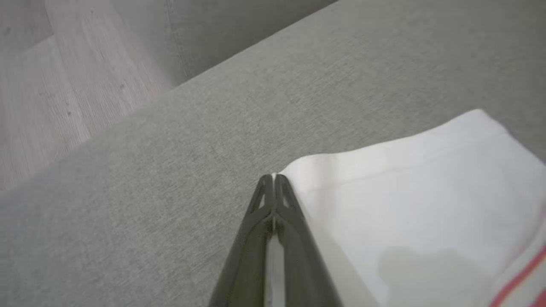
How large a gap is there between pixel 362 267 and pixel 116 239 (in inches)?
4.92

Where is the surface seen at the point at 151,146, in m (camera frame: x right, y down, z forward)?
(-0.076, -0.010, 0.130)

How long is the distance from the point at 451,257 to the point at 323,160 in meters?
0.072

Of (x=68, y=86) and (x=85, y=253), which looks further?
(x=68, y=86)

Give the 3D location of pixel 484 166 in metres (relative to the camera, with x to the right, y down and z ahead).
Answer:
(0.108, 0.002, 0.101)

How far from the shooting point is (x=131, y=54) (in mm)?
604

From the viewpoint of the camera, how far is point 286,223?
0.247ft

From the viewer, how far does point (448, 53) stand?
0.419 feet

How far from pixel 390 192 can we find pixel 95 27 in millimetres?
939

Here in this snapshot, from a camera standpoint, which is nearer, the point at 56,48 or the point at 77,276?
the point at 77,276

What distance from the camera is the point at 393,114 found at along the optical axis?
117mm

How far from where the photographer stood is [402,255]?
9.3 centimetres

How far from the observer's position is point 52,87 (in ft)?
1.900

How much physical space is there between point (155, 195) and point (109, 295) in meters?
0.052

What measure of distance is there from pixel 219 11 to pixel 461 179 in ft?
0.948

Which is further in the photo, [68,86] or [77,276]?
[68,86]

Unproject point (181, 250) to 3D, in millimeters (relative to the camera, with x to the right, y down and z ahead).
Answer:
(-45, 44, 103)

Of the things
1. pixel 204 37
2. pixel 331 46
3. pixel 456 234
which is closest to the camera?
pixel 456 234

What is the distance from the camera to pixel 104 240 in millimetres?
108

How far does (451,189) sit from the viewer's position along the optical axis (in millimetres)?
100

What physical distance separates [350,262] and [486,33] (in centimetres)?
17.7

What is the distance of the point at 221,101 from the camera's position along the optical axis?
0.136 meters

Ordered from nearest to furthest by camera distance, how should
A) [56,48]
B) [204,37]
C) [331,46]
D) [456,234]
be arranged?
[456,234], [331,46], [204,37], [56,48]
